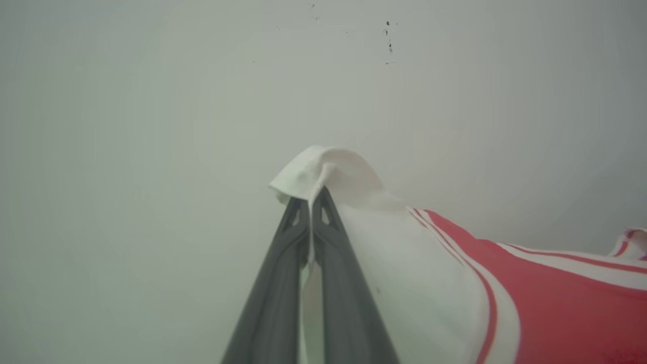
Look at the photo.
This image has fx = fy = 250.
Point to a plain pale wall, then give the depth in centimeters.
(152, 101), 33.4 centimetres
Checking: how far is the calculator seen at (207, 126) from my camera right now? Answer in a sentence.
I can't answer that: there isn't a calculator in the photo.
